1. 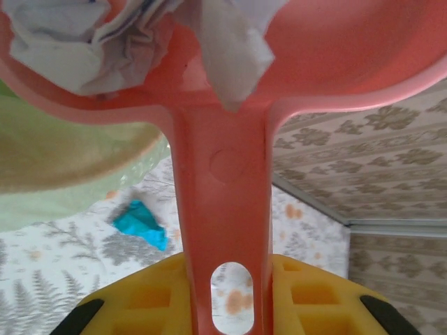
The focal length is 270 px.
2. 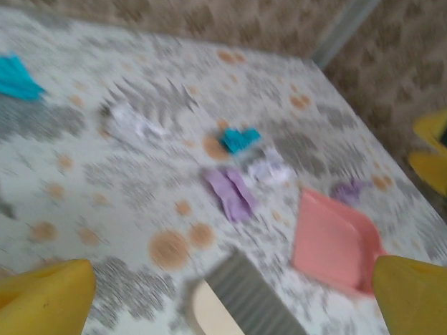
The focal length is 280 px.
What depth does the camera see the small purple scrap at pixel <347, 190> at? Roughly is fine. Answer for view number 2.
approximately 47 centimeters
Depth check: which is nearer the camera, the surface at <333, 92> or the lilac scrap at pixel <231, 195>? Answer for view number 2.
the lilac scrap at pixel <231, 195>
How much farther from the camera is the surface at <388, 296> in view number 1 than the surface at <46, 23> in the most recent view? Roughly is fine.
40 centimeters
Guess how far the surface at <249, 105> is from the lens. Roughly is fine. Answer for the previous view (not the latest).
approximately 7 centimeters
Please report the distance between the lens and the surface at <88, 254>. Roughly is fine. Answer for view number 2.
approximately 25 centimeters
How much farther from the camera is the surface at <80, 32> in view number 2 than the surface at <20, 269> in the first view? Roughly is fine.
11 centimeters
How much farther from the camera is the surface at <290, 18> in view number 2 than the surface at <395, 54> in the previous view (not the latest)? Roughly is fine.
61 centimeters
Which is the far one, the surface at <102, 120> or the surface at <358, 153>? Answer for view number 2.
the surface at <358, 153>
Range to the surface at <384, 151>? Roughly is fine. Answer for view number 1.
approximately 50 centimeters
